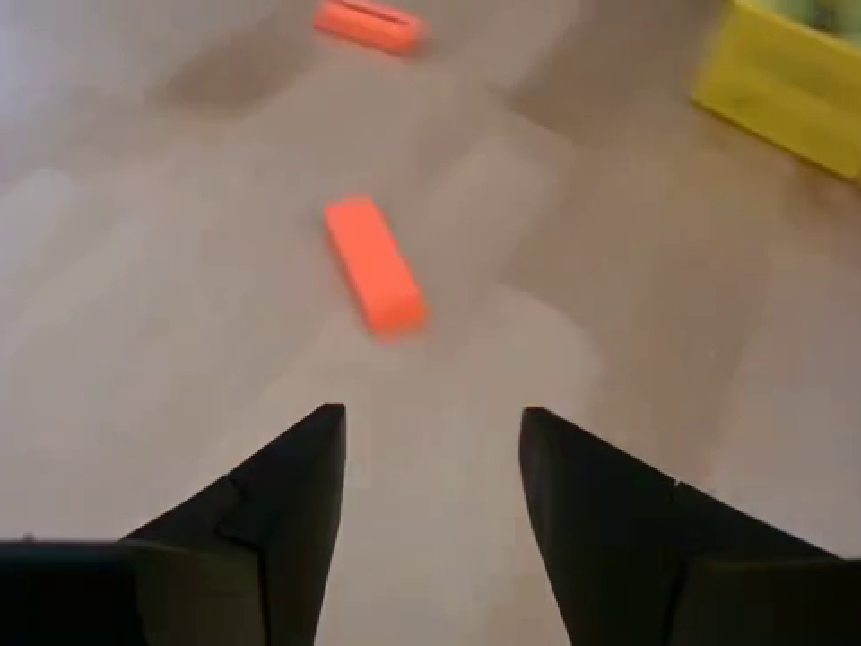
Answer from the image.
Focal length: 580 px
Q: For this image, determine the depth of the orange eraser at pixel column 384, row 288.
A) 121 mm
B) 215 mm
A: B) 215 mm
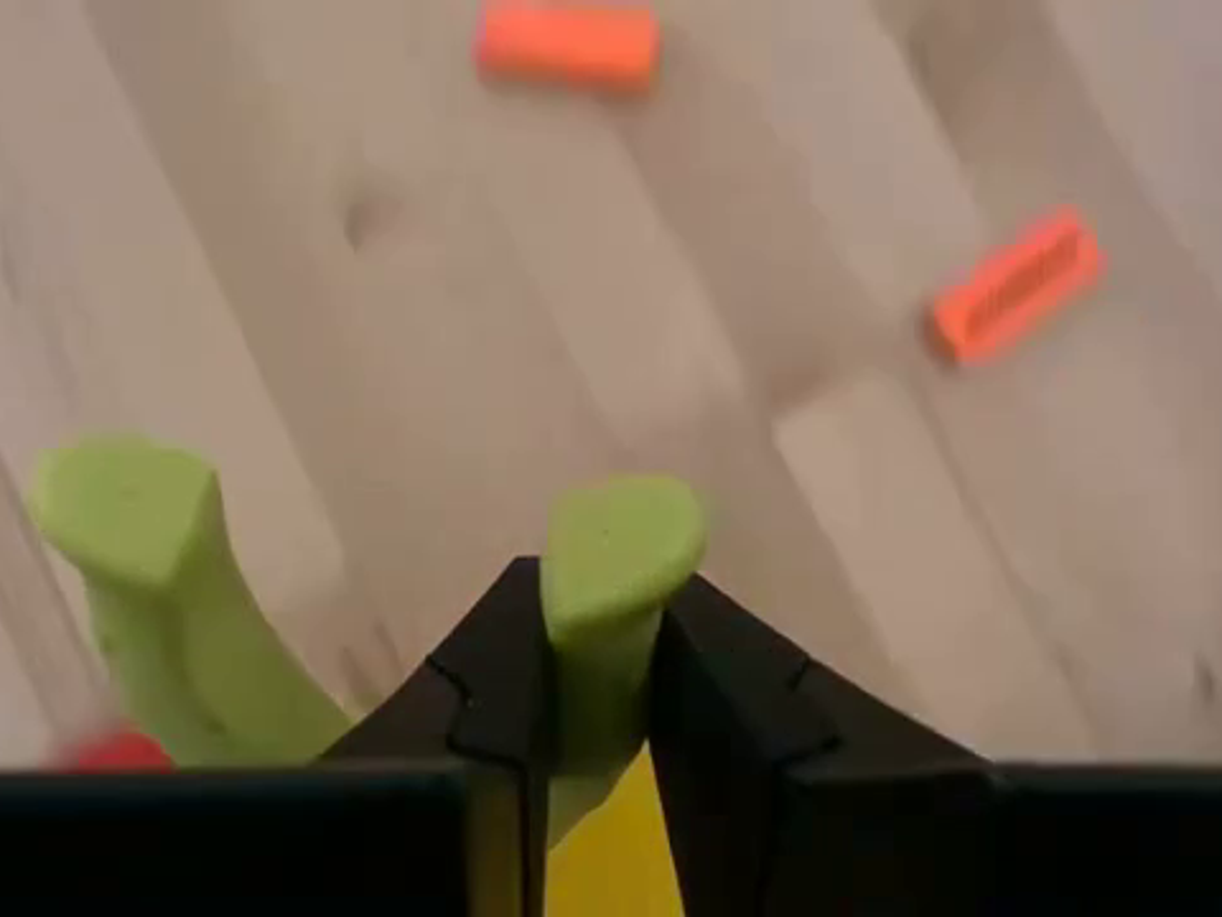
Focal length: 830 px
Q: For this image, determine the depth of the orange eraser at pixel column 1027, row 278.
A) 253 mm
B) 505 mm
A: A) 253 mm
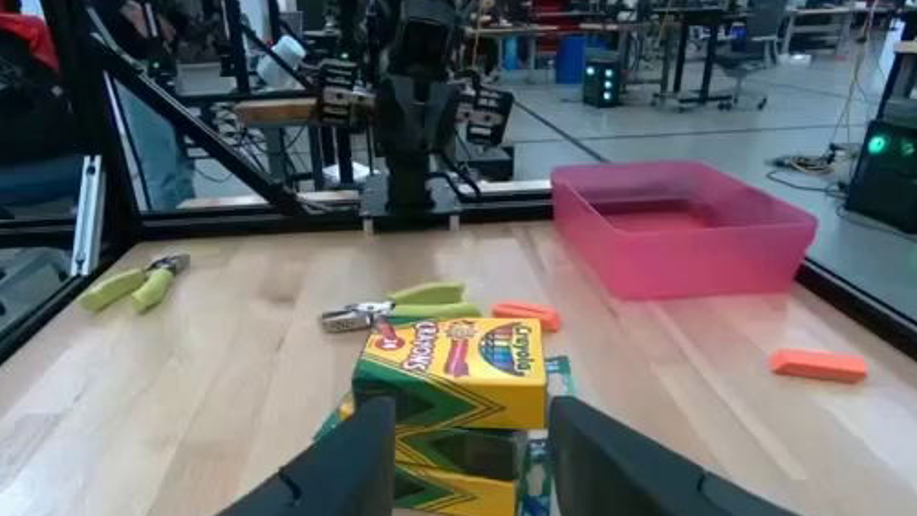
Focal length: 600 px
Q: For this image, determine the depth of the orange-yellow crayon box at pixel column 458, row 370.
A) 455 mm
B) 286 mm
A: B) 286 mm
